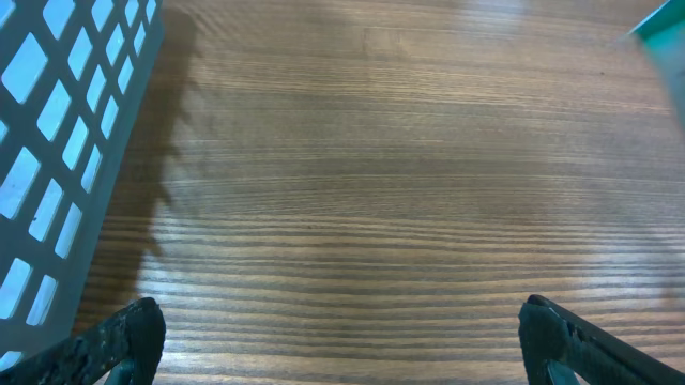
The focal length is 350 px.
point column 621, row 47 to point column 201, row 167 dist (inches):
19.2
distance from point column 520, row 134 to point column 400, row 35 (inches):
6.2
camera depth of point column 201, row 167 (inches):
10.0
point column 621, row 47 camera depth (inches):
16.2
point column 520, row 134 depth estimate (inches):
12.4
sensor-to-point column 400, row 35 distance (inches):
14.3
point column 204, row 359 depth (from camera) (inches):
7.6
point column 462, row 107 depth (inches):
12.7
